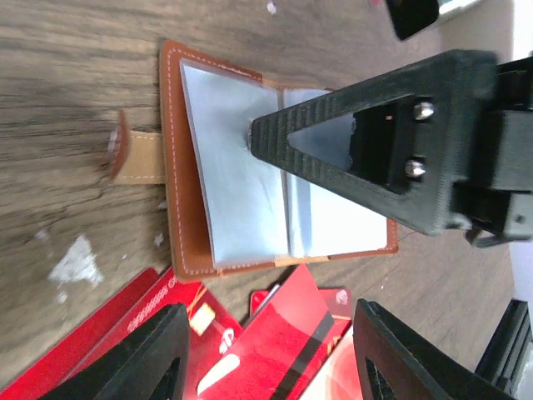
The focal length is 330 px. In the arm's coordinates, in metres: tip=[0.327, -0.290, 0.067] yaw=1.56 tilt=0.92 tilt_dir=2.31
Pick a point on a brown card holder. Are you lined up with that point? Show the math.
Brown card holder: pixel (187, 222)
Going straight down, the gripper lands at: (177, 300)
Offset right in the picture ≈ 0.000 m
Offset up in the picture ≈ 0.032 m
Picture right, in the arm's axes = (cos(yaw), sin(yaw)) = (cos(1.56), sin(1.56)) = (0.011, 1.000)
Picture up, in the arm's axes = (-sin(yaw), cos(yaw)) = (-1.000, 0.011)
Move = offset right · picture right + offset up · picture up = 0.000 · (0.011, 1.000) + 0.032 · (-1.000, 0.011) = (-0.032, 0.000) m
New position = tip + move = (0.327, -0.290) + (-0.032, 0.000) = (0.295, -0.290) m
Length of the move = √((-0.032)² + 0.000²) = 0.032 m
Lined up (within 0.02 m)? 0.032 ≥ 0.02, so no
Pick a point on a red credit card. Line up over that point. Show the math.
Red credit card: pixel (48, 371)
Going straight down, the gripper lands at: (177, 300)
Offset right in the picture ≈ -0.045 m
Offset up in the picture ≈ -0.017 m
Picture right, in the arm's axes = (cos(yaw), sin(yaw)) = (cos(1.56), sin(1.56)) = (0.011, 1.000)
Picture up, in the arm's axes = (-sin(yaw), cos(yaw)) = (-1.000, 0.011)
Move = offset right · picture right + offset up · picture up = -0.045 · (0.011, 1.000) + (-0.017) · (-1.000, 0.011) = (0.017, -0.045) m
New position = tip + move = (0.327, -0.290) + (0.017, -0.045) = (0.344, -0.335) m
Length of the move = √(0.017² + (-0.045)²) = 0.048 m
Lined up before the move (within 0.02 m)? 0.048 ≥ 0.02, so no
